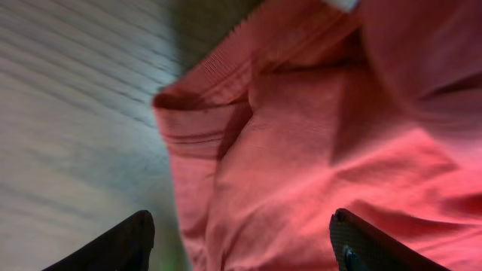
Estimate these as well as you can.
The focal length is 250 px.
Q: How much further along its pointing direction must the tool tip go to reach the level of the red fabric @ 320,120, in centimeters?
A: The approach depth from the fingertips to the red fabric @ 320,120 is about 2.4 cm.
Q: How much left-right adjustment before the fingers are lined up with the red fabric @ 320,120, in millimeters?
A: Relative to the jaws, the side-to-side position of the red fabric @ 320,120 is 33 mm right.
